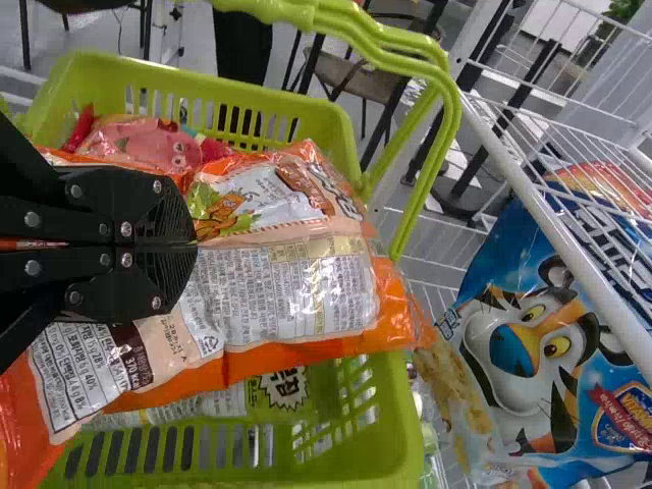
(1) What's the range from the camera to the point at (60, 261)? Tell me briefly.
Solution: It's roughly 10.5 centimeters from the lens.
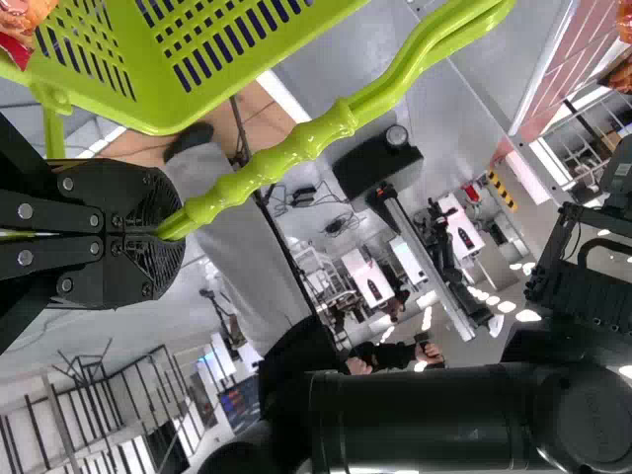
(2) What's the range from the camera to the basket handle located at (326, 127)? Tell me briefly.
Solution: It's roughly 18.9 centimeters from the lens.
